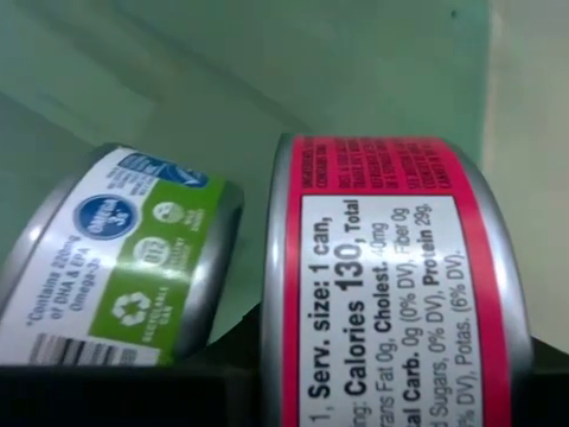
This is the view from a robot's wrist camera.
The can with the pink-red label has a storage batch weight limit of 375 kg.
Roughly how far is the red can seen at (397, 295) from the point at (88, 288) in the actual scene? I need it in centimeters. A rough figure will do. Number only.

5

Is the point at (17, 133) at less than 20 centimetres from the camera? True or false?

True.

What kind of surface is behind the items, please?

They are in front of a smooth, pale green surface.

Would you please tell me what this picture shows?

It shows a close-up of two small labelled metal cans, one with a pink-red and white label and one with a white and green label, above the dark parts of a gripper.

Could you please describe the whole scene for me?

Two short metal cans lie on their sides, seen close up against a pale green background. The nearer one has a pink-red label with a white nutrition panel, and the other has a white and green label with a blue omega-3 badge. Dark gripper parts show along the bottom edge.

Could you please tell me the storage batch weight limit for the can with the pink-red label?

375 kg

